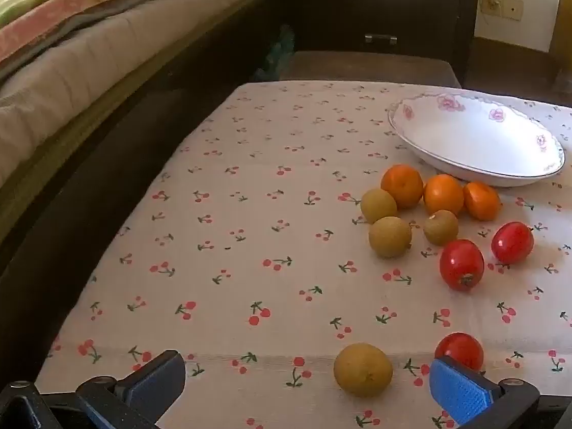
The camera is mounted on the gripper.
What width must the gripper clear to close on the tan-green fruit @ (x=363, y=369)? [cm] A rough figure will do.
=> 3
